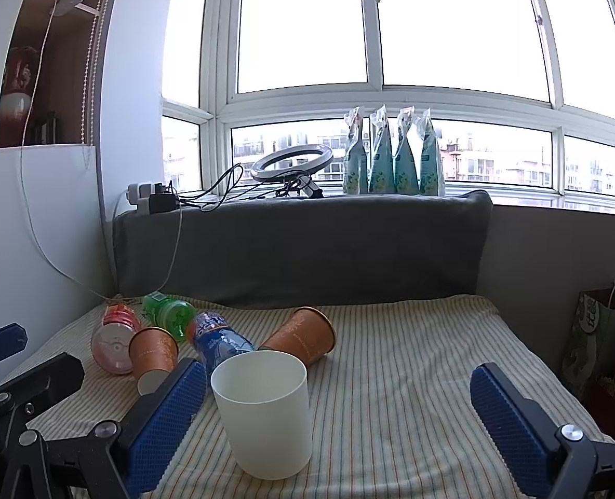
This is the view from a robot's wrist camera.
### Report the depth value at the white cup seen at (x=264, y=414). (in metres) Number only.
0.195

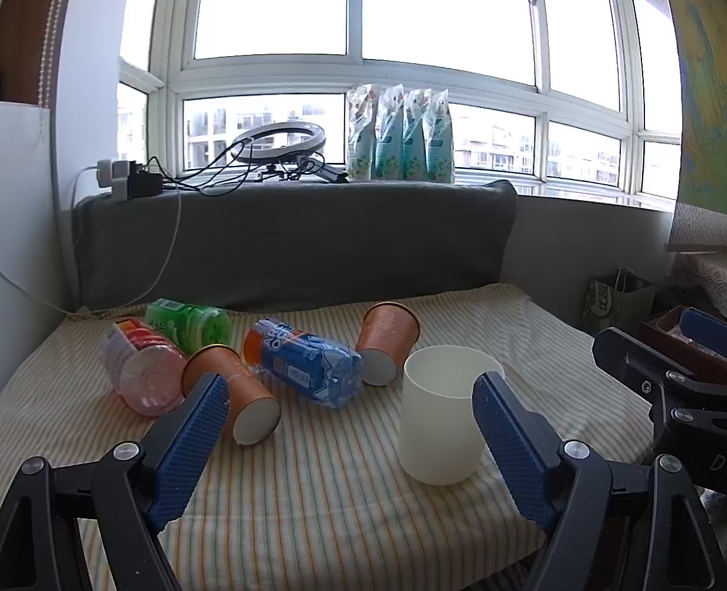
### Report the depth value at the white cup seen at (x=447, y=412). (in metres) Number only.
0.224

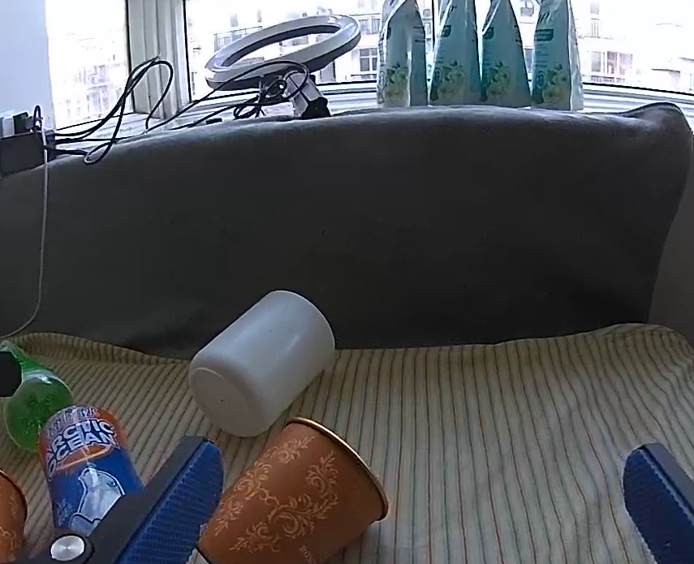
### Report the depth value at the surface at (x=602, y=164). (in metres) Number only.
0.380

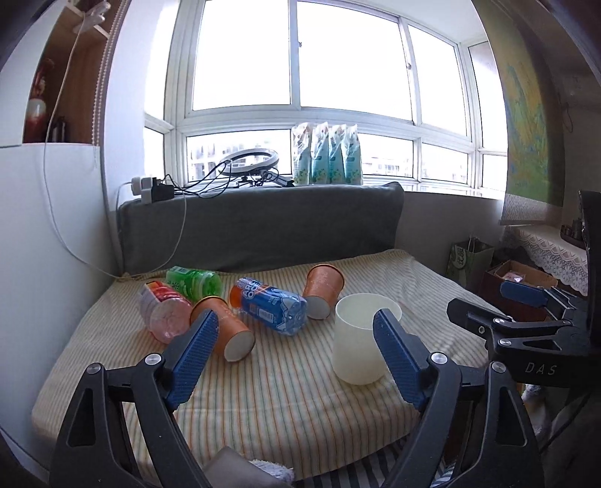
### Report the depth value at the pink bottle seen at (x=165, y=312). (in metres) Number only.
0.290

